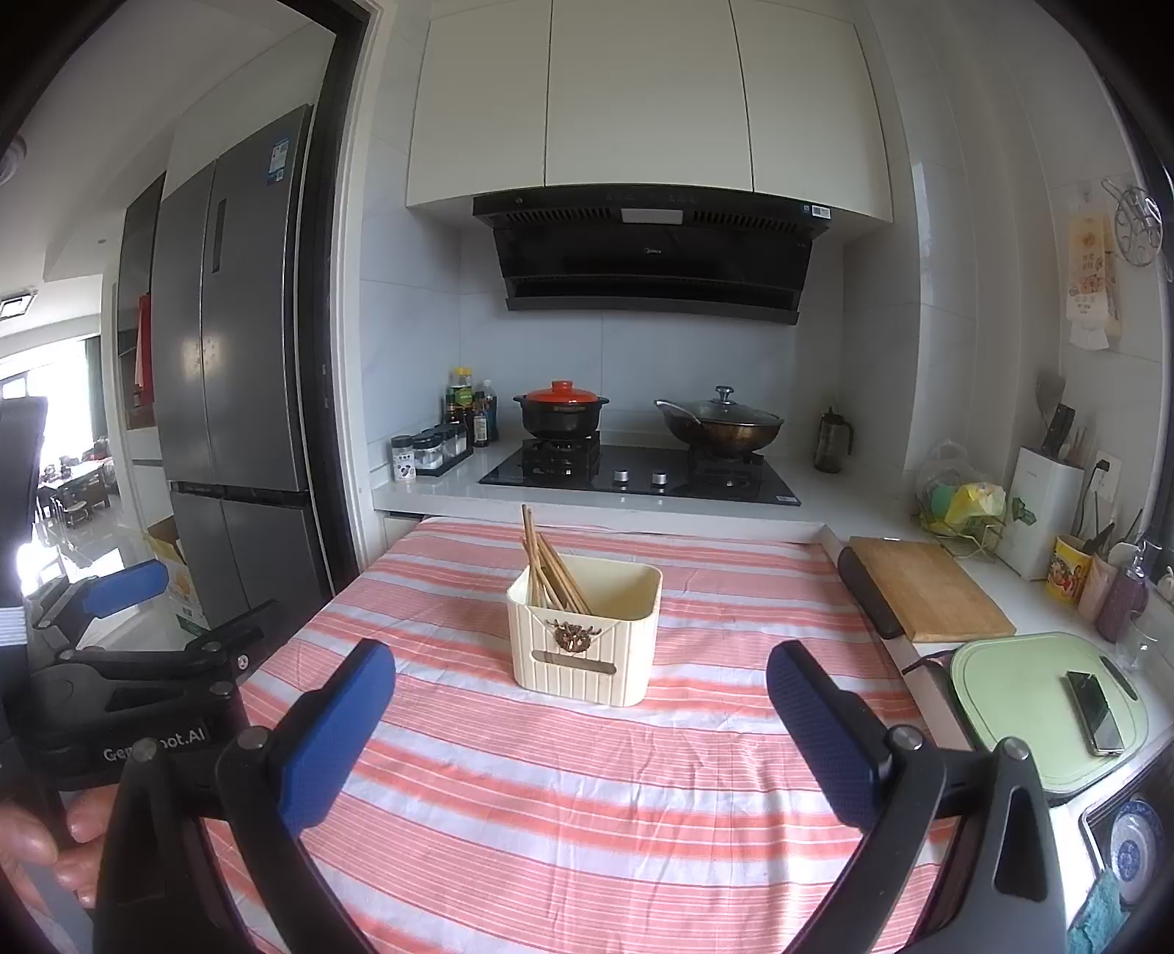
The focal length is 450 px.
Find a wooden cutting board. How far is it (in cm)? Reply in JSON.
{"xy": [931, 594], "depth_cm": 52.1}
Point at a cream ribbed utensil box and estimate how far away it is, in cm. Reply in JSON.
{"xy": [564, 654], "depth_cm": 47.0}
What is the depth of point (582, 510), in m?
0.925
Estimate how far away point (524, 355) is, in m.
1.407
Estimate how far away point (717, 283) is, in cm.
112.2
